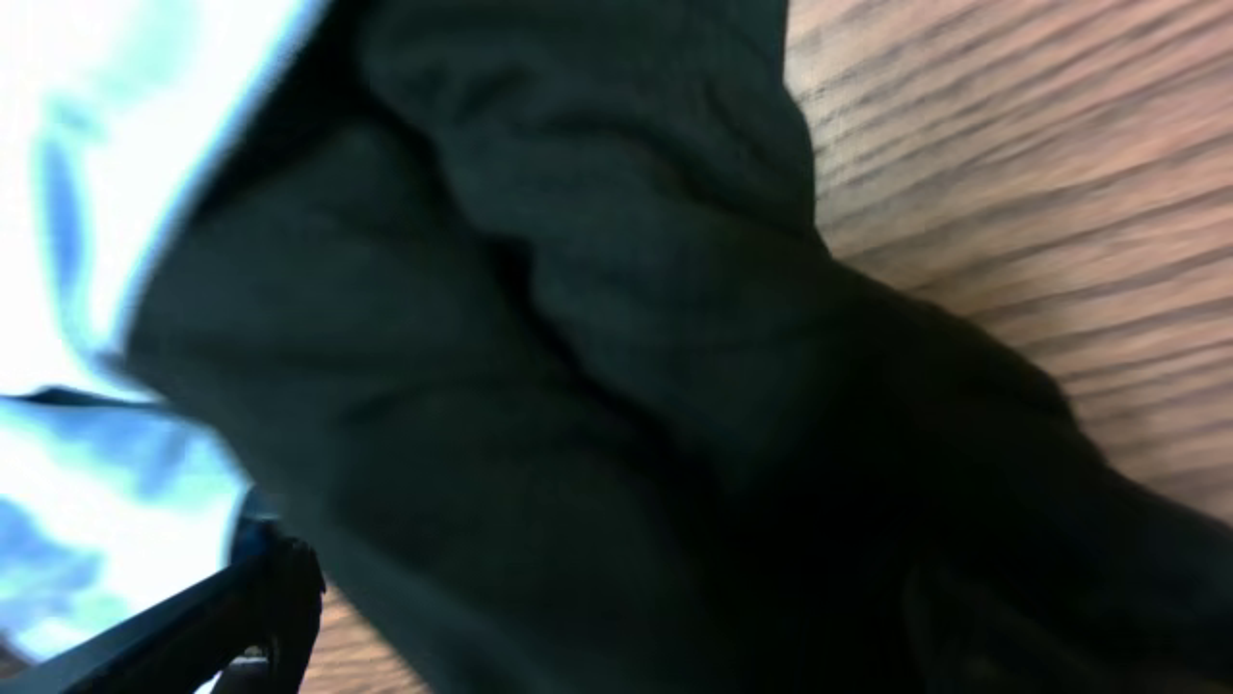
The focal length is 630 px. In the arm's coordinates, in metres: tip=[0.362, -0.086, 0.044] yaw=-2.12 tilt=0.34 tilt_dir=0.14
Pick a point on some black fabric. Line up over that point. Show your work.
Black fabric: pixel (623, 444)
Going straight down, the gripper lands at: (640, 505)
Gap right in the image ≈ -0.005 m
Gap up in the image ≈ 0.009 m
Image right, in the arm's axes = (cos(yaw), sin(yaw)) = (cos(-2.12), sin(-2.12)) = (-0.522, -0.853)
Image up, in the arm's axes = (-sin(yaw), cos(yaw)) = (0.853, -0.522)
Move = gap right · image right + gap up · image up = -0.005 · (-0.522, -0.853) + 0.009 · (0.853, -0.522) = (0.010, 0.000) m
Target = tip + move = (0.362, -0.086) + (0.010, 0.000) = (0.372, -0.086) m
Length of the move = √(0.010² + 0.000²) = 0.010 m
Lined up before the move (within 0.02 m)? 0.010 < 0.02, so yes
